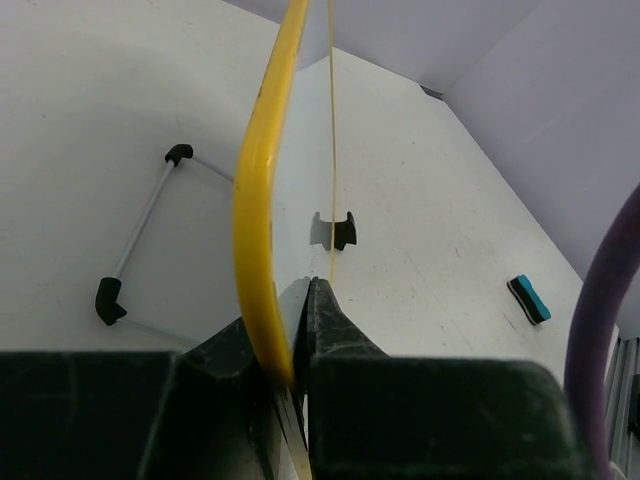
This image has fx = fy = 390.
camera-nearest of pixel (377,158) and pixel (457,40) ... pixel (377,158)
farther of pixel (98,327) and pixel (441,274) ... pixel (441,274)
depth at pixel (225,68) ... 16.3in
